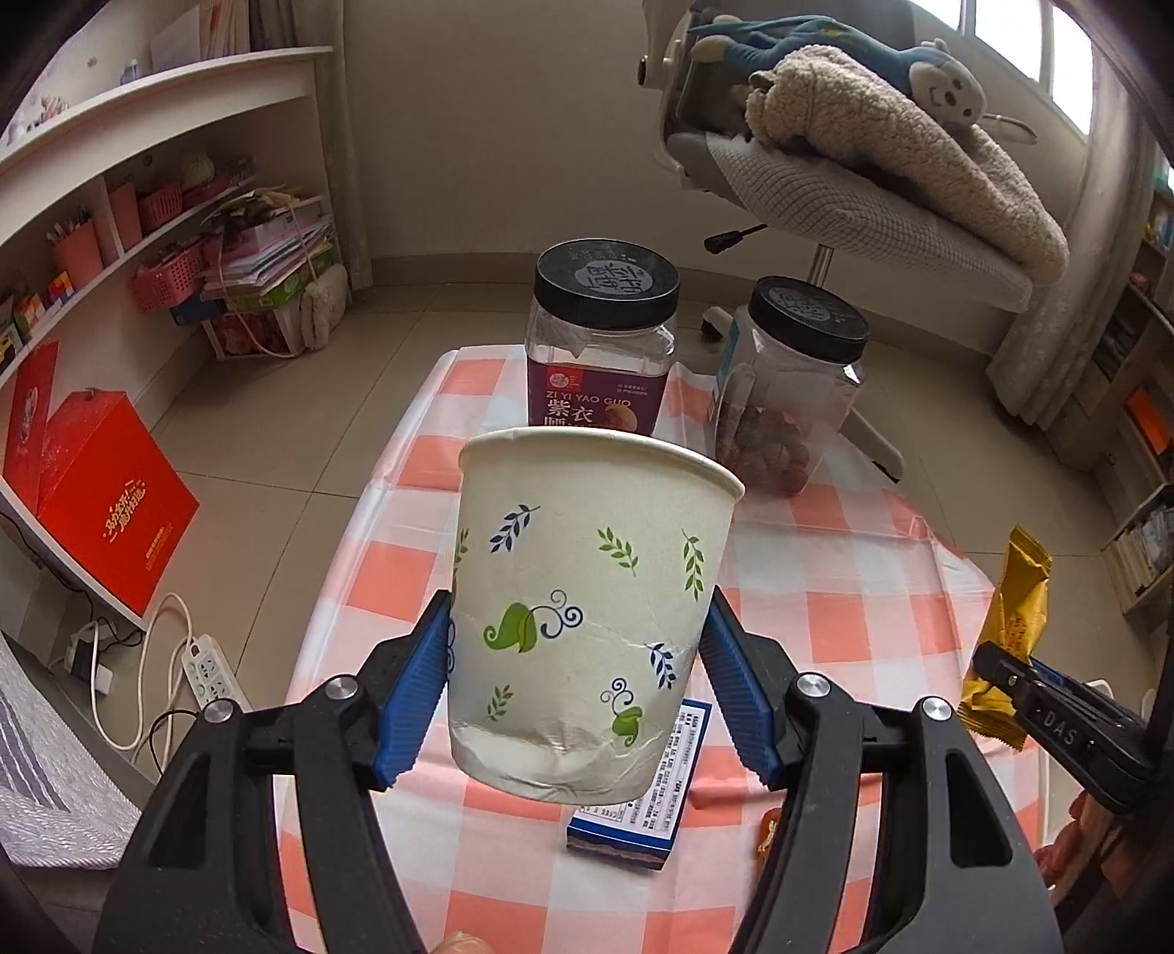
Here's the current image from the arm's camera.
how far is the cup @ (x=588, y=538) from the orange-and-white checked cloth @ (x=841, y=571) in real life 32.0 cm
